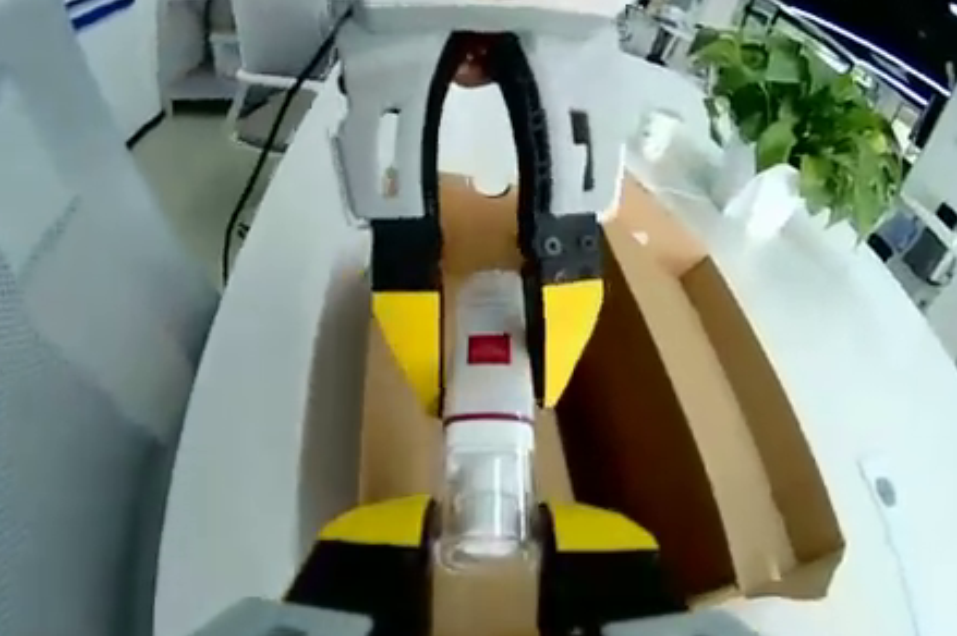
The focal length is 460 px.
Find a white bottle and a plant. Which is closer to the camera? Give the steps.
White bottle: pixel (491, 406), depth ≈ 14.1 cm
Plant: pixel (809, 118), depth ≈ 46.7 cm
Comparison: 14.1 < 46.7
Closer: white bottle
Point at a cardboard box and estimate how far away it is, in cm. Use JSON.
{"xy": [674, 432], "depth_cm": 21.8}
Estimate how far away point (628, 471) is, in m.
0.243
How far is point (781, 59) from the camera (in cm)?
43.3
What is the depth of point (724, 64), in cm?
52.8
